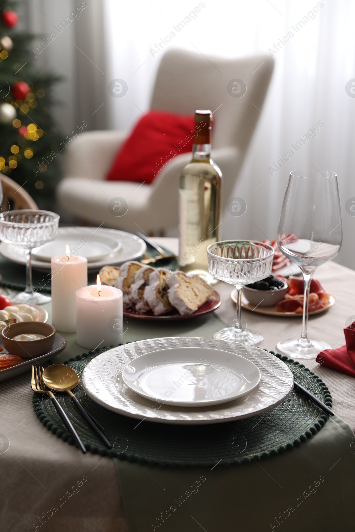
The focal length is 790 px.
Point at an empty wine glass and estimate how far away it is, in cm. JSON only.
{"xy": [311, 241], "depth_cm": 112.8}
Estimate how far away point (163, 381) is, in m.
1.007
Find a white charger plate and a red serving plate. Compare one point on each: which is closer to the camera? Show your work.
White charger plate: at (159, 411), depth ≈ 94.1 cm
Red serving plate: at (174, 313), depth ≈ 125.0 cm
Depths: 94.1 < 125.0
Closer: white charger plate
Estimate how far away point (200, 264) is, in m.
1.429
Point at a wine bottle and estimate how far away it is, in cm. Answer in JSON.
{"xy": [199, 199], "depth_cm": 139.8}
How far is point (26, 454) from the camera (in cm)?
92.4
